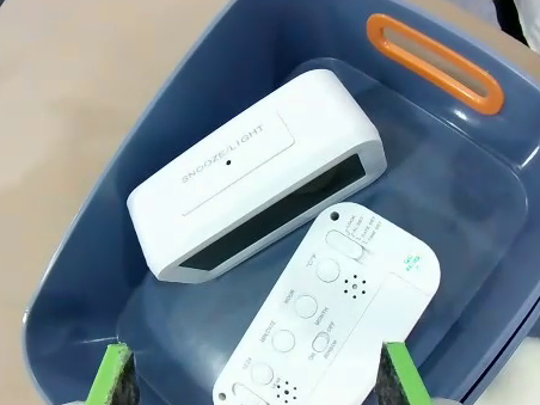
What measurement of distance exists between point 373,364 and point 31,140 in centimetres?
37.4

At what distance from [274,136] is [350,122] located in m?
0.036

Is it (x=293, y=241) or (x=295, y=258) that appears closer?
(x=295, y=258)

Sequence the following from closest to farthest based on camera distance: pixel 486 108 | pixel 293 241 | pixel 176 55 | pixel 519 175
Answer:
pixel 486 108, pixel 519 175, pixel 293 241, pixel 176 55

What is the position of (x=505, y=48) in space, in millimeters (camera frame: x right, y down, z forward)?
(160, -110, 257)

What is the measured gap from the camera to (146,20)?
1.199 ft

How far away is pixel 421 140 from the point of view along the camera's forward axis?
25.4 cm

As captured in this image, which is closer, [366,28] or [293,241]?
[366,28]

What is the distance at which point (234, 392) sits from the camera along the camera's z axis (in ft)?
0.684

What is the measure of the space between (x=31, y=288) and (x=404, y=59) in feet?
1.149

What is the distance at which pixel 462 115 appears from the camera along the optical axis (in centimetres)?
23.1

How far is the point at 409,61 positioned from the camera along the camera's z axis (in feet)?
0.710

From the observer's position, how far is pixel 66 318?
0.246 metres

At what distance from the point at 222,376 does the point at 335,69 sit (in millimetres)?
203

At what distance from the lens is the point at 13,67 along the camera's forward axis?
42.7cm

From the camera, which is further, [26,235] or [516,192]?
[26,235]

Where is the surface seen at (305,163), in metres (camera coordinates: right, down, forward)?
(0.016, -0.018, 0.196)

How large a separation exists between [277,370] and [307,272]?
0.169 feet

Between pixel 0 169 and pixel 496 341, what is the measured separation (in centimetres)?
45.7

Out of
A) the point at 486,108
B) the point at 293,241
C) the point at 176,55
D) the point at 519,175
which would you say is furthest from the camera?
the point at 176,55

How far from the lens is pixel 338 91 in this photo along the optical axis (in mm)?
201

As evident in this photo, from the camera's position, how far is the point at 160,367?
284 millimetres

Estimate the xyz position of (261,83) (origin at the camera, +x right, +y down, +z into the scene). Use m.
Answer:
(-0.006, -0.076, 0.268)
